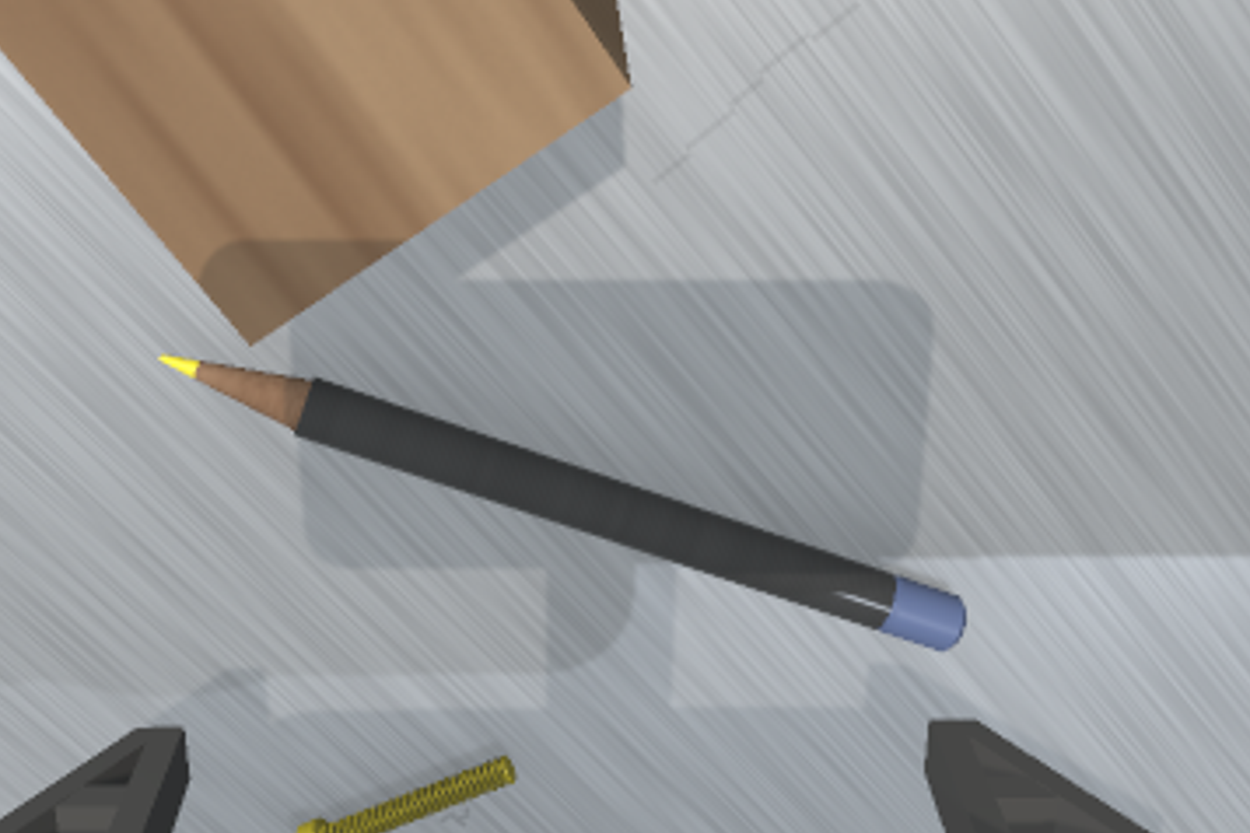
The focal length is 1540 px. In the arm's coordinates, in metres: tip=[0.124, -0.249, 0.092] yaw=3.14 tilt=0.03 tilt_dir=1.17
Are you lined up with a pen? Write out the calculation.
Pen: at (593, 502)
Spot straight below the gripper: (559, 557)
Gap right in the image ≈ 0.004 m
Gap up in the image ≈ 0.012 m
Image right, in the arm's axes = (cos(yaw), sin(yaw)) = (cos(3.14), sin(3.14)) = (-1.000, 0.002)
Image up, in the arm's axes = (-sin(yaw), cos(yaw)) = (-0.002, -1.000)
Move = gap right × image right + gap up × image up = 0.004 × (-1.000, 0.002) + 0.012 × (-0.002, -1.000) = (-0.004, -0.012) m
Target = tip + move = (0.124, -0.249) + (-0.004, -0.012) = (0.120, -0.261) m
Length of the move = √((-0.004)² + (-0.012)²) = 0.013 m
Lined up (within 0.02 m)? 0.013 < 0.02, so yes
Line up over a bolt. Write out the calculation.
Bolt: at (400, 810)
Spot straight below the gripper: (559, 557)
Gap right in the image ≈ -0.022 m
Gap up in the image ≈ -0.036 m
Image right, in the arm's axes = (cos(yaw), sin(yaw)) = (cos(3.14), sin(3.14)) = (-1.000, 0.002)
Image up, in the arm's axes = (-sin(yaw), cos(yaw)) = (-0.002, -1.000)
Move = gap right × image right + gap up × image up = -0.022 × (-1.000, 0.002) + (-0.036) × (-0.002, -1.000) = (0.022, 0.036) m
Target = tip + move = (0.124, -0.249) + (0.022, 0.036) = (0.146, -0.213) m
Length of the move = √(0.022² + 0.036²) = 0.042 m
Already lined up (within 0.02 m)? 0.042 ≥ 0.02, so no
